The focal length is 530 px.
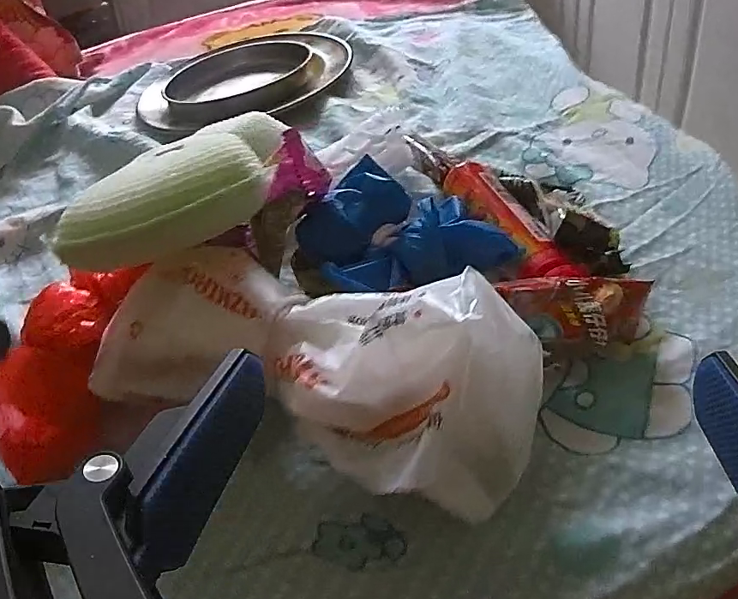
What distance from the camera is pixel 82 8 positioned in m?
1.227

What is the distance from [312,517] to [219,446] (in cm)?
8.7

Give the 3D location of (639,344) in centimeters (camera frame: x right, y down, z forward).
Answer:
(11.3, 2.3, 20.3)

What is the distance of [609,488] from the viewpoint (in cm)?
16.3

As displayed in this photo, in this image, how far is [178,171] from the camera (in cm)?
16.5

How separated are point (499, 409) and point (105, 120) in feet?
1.440

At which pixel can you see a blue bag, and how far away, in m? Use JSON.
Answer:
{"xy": [392, 232], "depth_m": 0.202}

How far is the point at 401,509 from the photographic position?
6.65 inches

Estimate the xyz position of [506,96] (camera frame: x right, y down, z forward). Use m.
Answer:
(0.102, -0.154, 0.369)

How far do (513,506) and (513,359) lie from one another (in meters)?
0.067

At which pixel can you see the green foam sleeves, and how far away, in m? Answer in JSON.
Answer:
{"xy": [169, 198], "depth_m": 0.159}

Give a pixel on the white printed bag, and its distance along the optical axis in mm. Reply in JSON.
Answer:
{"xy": [417, 378], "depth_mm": 130}

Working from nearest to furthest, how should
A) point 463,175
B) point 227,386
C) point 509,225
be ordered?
point 227,386 < point 509,225 < point 463,175

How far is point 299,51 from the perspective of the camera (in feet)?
1.431

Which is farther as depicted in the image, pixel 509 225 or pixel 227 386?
pixel 509 225

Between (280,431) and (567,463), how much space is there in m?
0.107

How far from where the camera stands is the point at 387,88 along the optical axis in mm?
394

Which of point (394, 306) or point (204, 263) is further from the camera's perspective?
point (204, 263)

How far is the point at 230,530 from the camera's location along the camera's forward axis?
173mm

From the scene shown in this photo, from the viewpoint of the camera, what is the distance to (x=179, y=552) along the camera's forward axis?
0.079m

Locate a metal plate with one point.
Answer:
[246, 82]

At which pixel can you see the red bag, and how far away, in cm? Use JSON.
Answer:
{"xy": [49, 378], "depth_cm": 18.5}
